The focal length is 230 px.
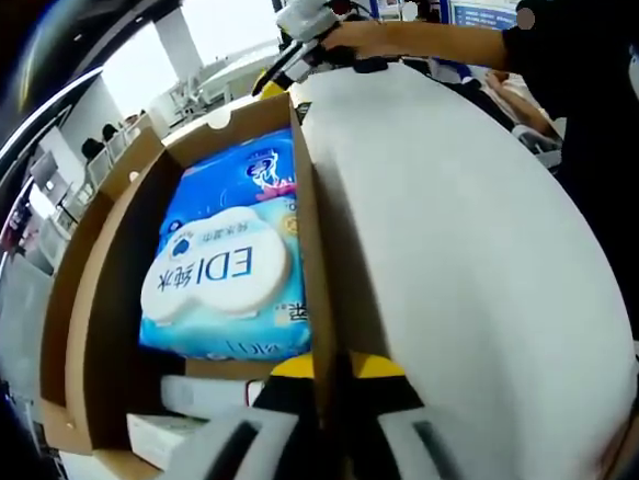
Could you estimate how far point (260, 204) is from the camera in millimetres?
151

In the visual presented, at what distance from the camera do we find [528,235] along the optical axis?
14.5 centimetres

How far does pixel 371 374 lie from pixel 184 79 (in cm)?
476.3

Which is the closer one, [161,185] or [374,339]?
[374,339]

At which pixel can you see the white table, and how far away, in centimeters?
(459, 271), 14.8 centimeters

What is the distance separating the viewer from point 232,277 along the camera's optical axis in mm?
112

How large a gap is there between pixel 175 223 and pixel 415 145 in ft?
0.87

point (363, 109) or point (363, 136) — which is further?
point (363, 109)

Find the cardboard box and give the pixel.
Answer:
[98, 315]

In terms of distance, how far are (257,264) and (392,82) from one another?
1.587 feet

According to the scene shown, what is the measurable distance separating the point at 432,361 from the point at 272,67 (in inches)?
16.70

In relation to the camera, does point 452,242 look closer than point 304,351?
No

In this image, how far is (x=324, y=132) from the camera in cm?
30.1

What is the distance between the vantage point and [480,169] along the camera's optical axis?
0.20 meters

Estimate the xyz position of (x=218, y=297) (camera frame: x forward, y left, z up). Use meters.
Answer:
(0.107, 0.052, -0.029)

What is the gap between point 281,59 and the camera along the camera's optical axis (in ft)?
0.93

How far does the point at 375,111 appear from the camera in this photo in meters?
0.32

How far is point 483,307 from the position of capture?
0.13 meters

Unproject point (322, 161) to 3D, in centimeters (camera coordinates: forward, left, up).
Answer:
(25.9, -0.3, 9.1)
